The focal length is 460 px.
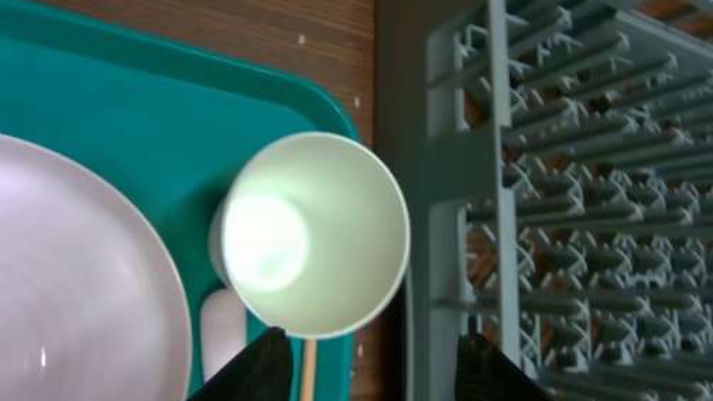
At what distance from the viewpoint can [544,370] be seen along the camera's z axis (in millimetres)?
313

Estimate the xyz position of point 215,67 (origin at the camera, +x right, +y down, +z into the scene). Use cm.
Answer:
(-7.4, -7.0, 24.1)

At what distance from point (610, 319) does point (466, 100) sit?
8.63 inches

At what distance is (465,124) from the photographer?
22.9 cm

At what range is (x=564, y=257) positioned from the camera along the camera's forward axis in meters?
0.338

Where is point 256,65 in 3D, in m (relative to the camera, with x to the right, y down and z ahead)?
(-0.054, -0.073, 0.247)

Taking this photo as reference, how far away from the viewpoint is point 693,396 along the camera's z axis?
0.305 metres

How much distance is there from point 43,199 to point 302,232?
0.390 ft

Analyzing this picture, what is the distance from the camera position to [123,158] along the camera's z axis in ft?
0.744

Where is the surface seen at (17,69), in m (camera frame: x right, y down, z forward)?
(-0.155, -0.060, 0.213)

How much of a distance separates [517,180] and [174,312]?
23.3 centimetres

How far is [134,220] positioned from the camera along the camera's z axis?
0.680 ft

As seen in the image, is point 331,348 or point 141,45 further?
point 331,348

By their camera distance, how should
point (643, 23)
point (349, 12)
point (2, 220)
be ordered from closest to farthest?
point (2, 220) → point (349, 12) → point (643, 23)

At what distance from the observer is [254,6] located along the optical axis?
27.0cm

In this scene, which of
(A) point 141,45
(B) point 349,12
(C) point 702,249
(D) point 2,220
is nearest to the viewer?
(D) point 2,220

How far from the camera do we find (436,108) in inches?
9.66

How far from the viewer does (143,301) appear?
8.42 inches

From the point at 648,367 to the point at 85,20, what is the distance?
0.435 m

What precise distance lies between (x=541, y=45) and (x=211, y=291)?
28.5 centimetres

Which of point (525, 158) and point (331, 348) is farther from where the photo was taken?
point (525, 158)

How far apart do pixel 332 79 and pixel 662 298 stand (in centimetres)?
31.9
